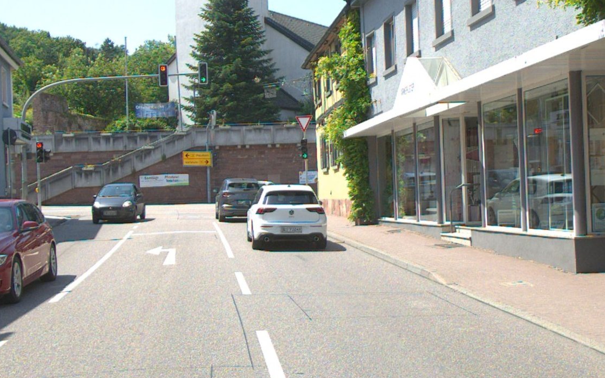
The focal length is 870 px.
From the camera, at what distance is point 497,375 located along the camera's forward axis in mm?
6967

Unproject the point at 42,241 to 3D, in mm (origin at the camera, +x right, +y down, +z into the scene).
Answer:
(-4210, 811, 14220)

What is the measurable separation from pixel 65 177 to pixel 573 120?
53.2 meters

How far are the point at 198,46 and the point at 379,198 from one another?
150 feet

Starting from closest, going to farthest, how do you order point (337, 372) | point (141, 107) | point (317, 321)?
point (337, 372) → point (317, 321) → point (141, 107)

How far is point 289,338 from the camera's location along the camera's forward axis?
28.7 feet

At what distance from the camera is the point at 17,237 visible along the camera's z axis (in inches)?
515

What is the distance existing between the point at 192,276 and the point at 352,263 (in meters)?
3.53

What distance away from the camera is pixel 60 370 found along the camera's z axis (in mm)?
7531

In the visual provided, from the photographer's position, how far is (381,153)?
26.6 meters

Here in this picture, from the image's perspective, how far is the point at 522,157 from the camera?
608 inches

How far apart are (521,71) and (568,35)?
888 millimetres

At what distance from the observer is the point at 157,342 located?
8.52m

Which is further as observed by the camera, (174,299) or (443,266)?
(443,266)

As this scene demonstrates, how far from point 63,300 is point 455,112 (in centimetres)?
1078

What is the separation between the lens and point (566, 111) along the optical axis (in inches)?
540

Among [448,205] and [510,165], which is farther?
[448,205]

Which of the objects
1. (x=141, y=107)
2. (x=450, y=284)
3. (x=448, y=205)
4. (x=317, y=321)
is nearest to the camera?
(x=317, y=321)

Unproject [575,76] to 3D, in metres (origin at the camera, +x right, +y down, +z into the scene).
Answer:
(4.16, -1.63, 13.22)

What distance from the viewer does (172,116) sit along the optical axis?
230 ft

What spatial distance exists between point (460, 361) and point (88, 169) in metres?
57.4

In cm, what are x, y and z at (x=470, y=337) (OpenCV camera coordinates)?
(167, 141, 864)

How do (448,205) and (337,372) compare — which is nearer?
(337,372)
